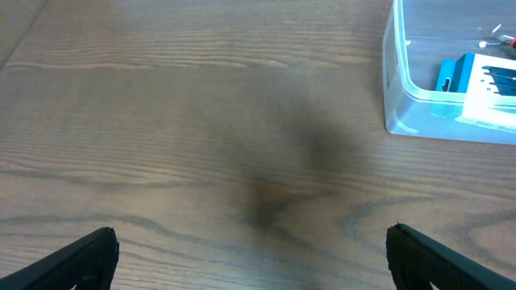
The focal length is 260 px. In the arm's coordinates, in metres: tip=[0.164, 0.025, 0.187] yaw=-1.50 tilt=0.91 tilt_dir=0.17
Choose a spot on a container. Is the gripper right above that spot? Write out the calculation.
Container: pixel (438, 28)
Where the gripper would land: (281, 260)
Offset right in the picture ≈ 0.234 m
Offset up in the picture ≈ 0.307 m
Picture right, in the arm's axes = (cos(yaw), sin(yaw)) = (cos(-1.50), sin(-1.50)) = (0.071, -0.997)
Picture up, in the arm's axes = (-sin(yaw), cos(yaw)) = (0.997, 0.071)
Move = offset right * picture right + offset up * picture up = 0.234 * (0.071, -0.997) + 0.307 * (0.997, 0.071) = (0.323, -0.212) m
Goal = tip + move = (0.164, 0.025) + (0.323, -0.212) = (0.487, -0.187) m
Distance to move = sqrt(0.323^2 + (-0.212)^2) = 0.386 m
Lined up (within 0.02 m)? 0.386 >= 0.02, so no
